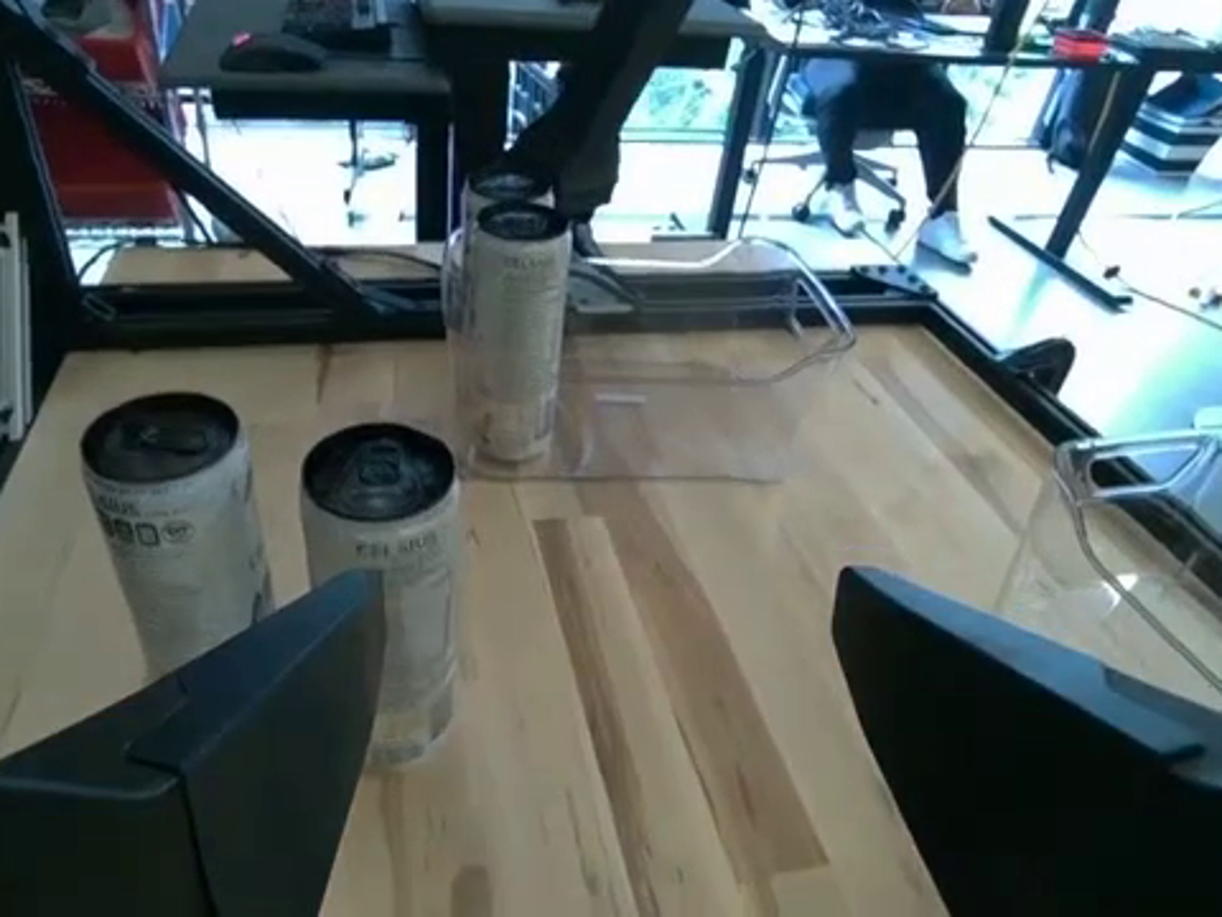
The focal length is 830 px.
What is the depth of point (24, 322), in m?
0.56
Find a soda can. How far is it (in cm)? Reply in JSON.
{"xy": [518, 243], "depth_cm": 45.2}
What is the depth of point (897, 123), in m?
3.12
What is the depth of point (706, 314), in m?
0.72
